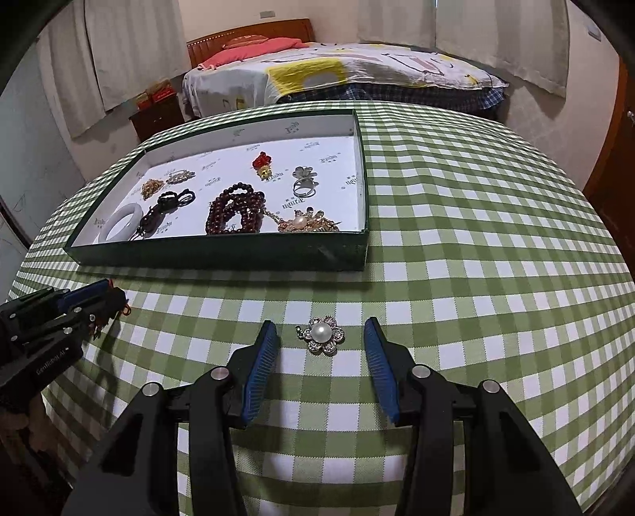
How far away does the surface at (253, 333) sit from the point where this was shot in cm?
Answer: 13.0 centimeters.
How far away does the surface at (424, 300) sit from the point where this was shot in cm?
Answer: 13.3 centimeters.
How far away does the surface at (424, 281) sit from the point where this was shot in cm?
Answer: 14.1 centimeters.
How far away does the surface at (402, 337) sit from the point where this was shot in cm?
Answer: 12.1 centimeters.
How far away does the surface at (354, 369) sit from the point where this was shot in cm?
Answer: 11.4 centimeters.
